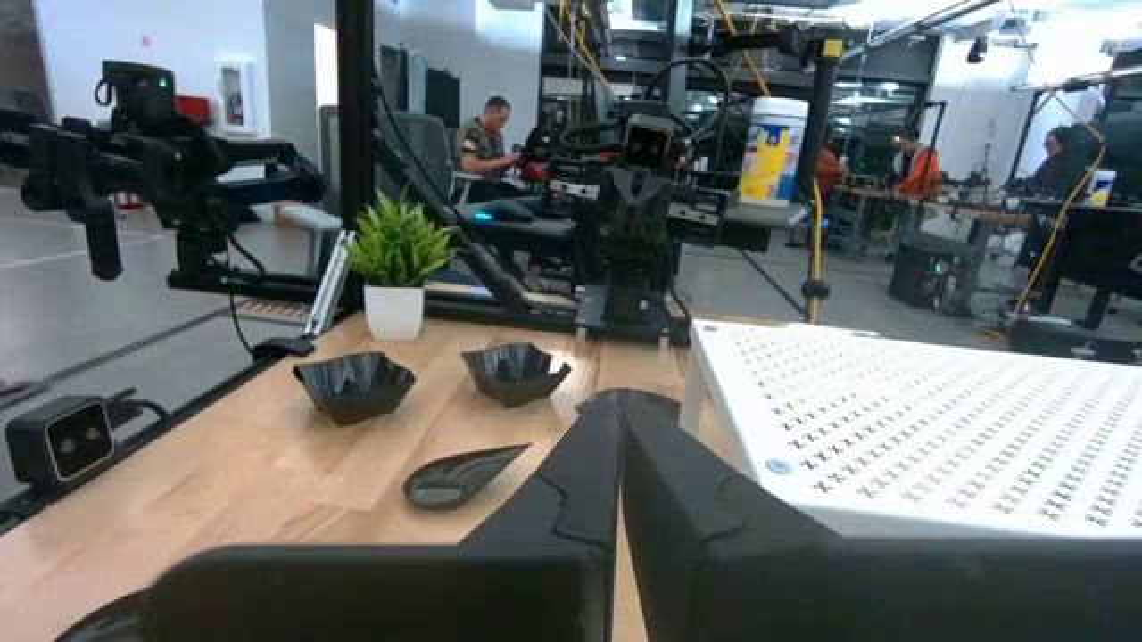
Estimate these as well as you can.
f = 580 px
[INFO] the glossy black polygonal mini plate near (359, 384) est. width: 9 cm
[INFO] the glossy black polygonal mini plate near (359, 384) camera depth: 50 cm
